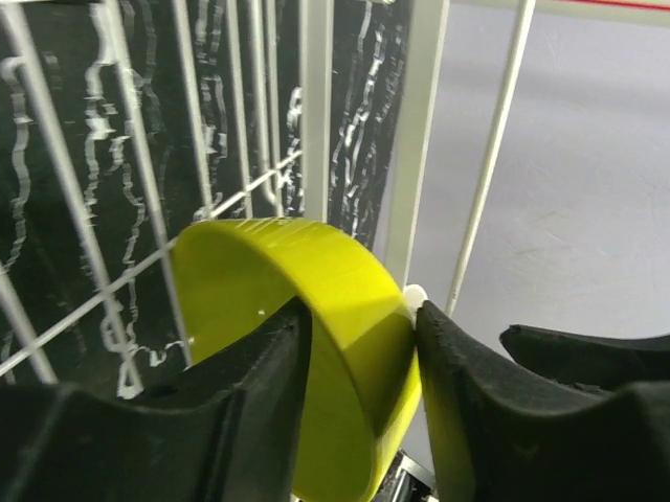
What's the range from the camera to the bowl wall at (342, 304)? 12.7 centimeters.
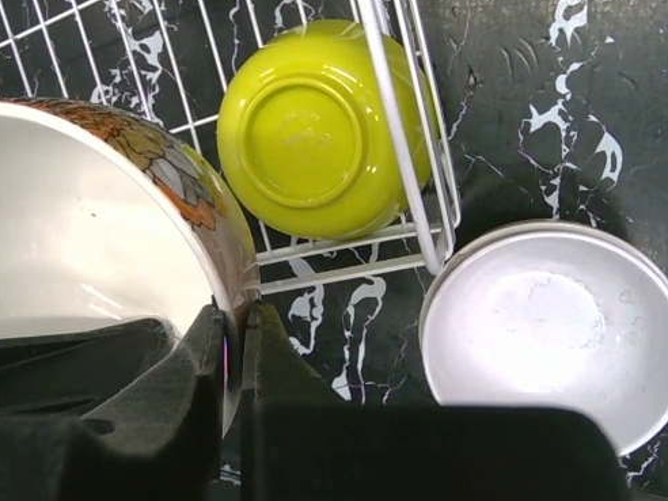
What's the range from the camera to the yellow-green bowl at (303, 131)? 26.4 centimeters.
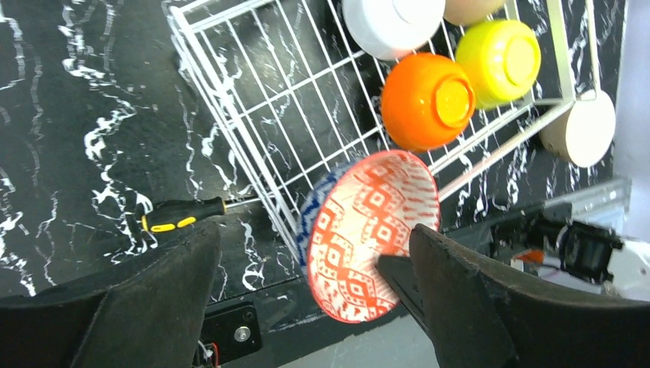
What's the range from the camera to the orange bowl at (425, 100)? 35.3 centimeters.
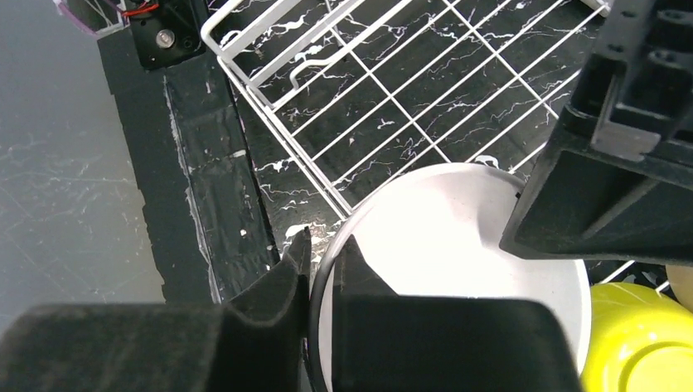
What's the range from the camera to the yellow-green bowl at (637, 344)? 21.4 centimeters.
